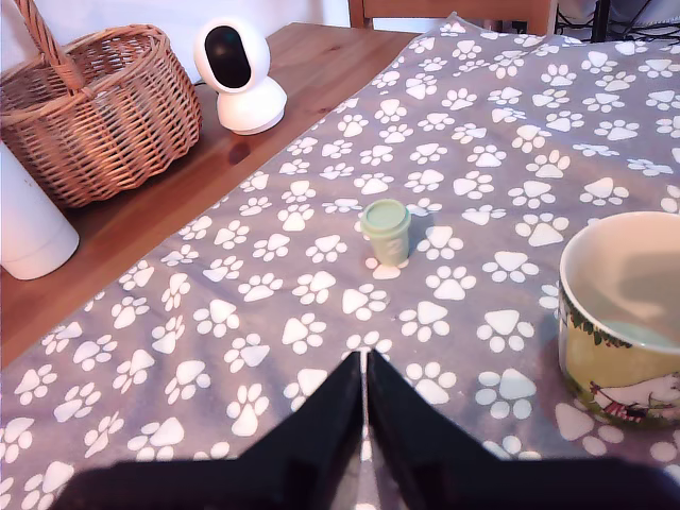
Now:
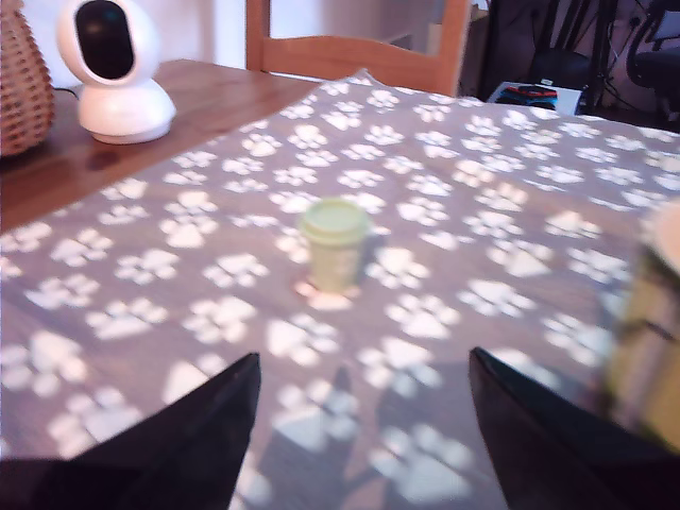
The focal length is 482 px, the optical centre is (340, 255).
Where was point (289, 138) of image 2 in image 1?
[375, 114]
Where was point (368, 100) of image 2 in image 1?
[453, 53]
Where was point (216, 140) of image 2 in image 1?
[318, 124]
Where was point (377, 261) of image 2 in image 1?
[426, 237]
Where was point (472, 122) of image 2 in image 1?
[547, 72]
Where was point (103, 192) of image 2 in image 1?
[241, 186]
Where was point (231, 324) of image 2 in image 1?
[321, 291]
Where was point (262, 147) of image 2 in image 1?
[352, 127]
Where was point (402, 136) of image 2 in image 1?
[475, 97]
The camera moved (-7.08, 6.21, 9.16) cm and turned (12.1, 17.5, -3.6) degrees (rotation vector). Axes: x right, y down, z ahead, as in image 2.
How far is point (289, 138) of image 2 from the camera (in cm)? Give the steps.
Same point in image 1: (375, 114)
Lens distortion: small
Corrected for the turn = (375, 114) rotated by (-12.1, -17.5, 3.6) degrees = (232, 216)
Shift in y = 216 - 138 = 78 px
Pixels from centre = 216 - 255 = -39 px
Depth = (focal length · move down - pixels from centre · move ahead) / shift = (482 · 6.21 - (-39) · 9.16) / 78 = (2993.22 - (-357.24)) / 78 = 3350.46 / 78 = 43.0 cm
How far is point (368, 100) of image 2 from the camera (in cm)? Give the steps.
Same point in image 1: (453, 53)
Lens distortion: small
Corrected for the turn = (453, 53) rotated by (-12.1, -17.5, 3.6) degrees = (309, 171)
Shift in y = 171 - 100 = 71 px
Pixels from centre = 171 - 255 = -84 px
Depth = (focal length · move down - pixels from centre · move ahead) / shift = (482 · 6.21 - (-84) · 9.16) / 71 = (2993.22 - (-769.44)) / 71 = 3762.66 / 71 = 53.0 cm
